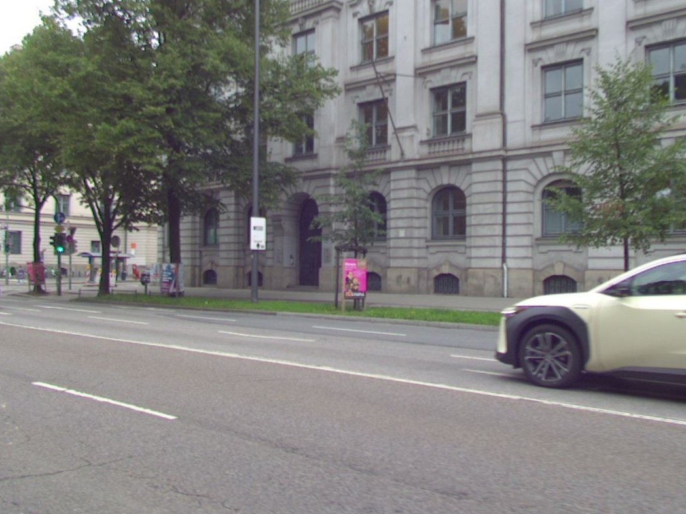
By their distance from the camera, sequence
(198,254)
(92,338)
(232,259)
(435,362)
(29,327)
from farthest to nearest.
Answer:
1. (198,254)
2. (232,259)
3. (29,327)
4. (92,338)
5. (435,362)

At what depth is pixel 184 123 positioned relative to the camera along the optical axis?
24413 millimetres

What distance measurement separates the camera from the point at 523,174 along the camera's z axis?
26.8m

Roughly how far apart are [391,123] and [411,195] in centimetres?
366

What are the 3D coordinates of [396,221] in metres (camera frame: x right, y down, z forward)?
(2.49, -1.61, 30.48)

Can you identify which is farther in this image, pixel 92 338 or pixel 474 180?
pixel 474 180

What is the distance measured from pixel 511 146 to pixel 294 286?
14.3 m

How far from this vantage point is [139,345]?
513 inches

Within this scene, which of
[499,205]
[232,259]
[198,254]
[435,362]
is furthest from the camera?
[198,254]

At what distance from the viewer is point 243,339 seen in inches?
591

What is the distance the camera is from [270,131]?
102 feet

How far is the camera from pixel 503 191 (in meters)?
27.3

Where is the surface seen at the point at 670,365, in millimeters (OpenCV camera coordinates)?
(3353, 1076, 6707)

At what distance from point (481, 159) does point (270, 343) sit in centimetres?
1635

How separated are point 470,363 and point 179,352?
5.08 metres

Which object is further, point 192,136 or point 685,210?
point 192,136

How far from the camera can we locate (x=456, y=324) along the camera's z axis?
59.2 feet

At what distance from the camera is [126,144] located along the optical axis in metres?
24.1

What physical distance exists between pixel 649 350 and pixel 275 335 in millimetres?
10813

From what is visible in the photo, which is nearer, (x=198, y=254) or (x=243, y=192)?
(x=243, y=192)

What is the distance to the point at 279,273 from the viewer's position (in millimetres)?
35509

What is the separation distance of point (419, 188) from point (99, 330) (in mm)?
16991

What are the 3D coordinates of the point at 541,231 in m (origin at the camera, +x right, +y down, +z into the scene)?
(8.04, -1.03, 26.54)
